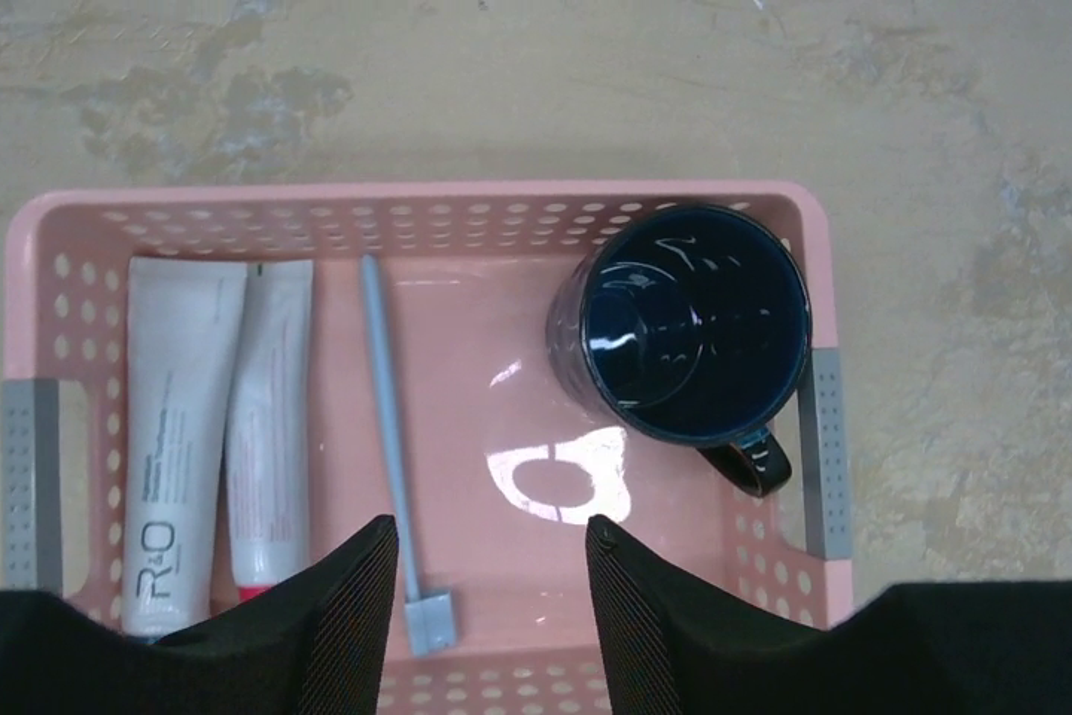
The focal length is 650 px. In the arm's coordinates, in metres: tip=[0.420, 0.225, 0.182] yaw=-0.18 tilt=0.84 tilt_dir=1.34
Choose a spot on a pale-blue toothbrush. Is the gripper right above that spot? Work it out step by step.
Pale-blue toothbrush: pixel (389, 426)
Where the gripper would land: (474, 476)
Error right in the image ≈ -0.039 m
Error up in the image ≈ 0.023 m
Image right, in the arm's axes = (cos(yaw), sin(yaw)) = (cos(-0.18), sin(-0.18)) = (0.984, -0.179)
Image up, in the arm's axes = (-sin(yaw), cos(yaw)) = (0.179, 0.984)
Move = error right · image right + error up · image up = -0.039 · (0.984, -0.179) + 0.023 · (0.179, 0.984) = (-0.034, 0.030) m
Target = tip + move = (0.420, 0.225) + (-0.034, 0.030) = (0.386, 0.255) m
Distance to move = √((-0.034)² + 0.030²) = 0.045 m
Lined up (within 0.02 m)? 0.045 ≥ 0.02, so no
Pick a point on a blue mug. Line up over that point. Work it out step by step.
Blue mug: pixel (694, 321)
Where the gripper would land: (474, 476)
Error right in the image ≈ 0.104 m
Error up in the image ≈ 0.073 m
Image right, in the arm's axes = (cos(yaw), sin(yaw)) = (cos(-0.18), sin(-0.18)) = (0.984, -0.179)
Image up, in the arm's axes = (-sin(yaw), cos(yaw)) = (0.179, 0.984)
Move = error right · image right + error up · image up = 0.104 · (0.984, -0.179) + 0.073 · (0.179, 0.984) = (0.115, 0.053) m
Target = tip + move = (0.420, 0.225) + (0.115, 0.053) = (0.535, 0.278) m
Distance to move = √(0.115² + 0.053²) = 0.127 m
Lined up to begin with (within 0.02 m)? 0.127 ≥ 0.02, so no
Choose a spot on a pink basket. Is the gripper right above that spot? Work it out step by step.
Pink basket: pixel (456, 210)
Where the gripper would land: (474, 476)
Error right in the image ≈ -0.008 m
Error up in the image ≈ 0.106 m
Image right, in the arm's axes = (cos(yaw), sin(yaw)) = (cos(-0.18), sin(-0.18)) = (0.984, -0.179)
Image up, in the arm's axes = (-sin(yaw), cos(yaw)) = (0.179, 0.984)
Move = error right · image right + error up · image up = -0.008 · (0.984, -0.179) + 0.106 · (0.179, 0.984) = (0.011, 0.106) m
Target = tip + move = (0.420, 0.225) + (0.011, 0.106) = (0.431, 0.331) m
Distance to move = √(0.011² + 0.106²) = 0.107 m
Lined up (within 0.02 m)? 0.107 ≥ 0.02, so no
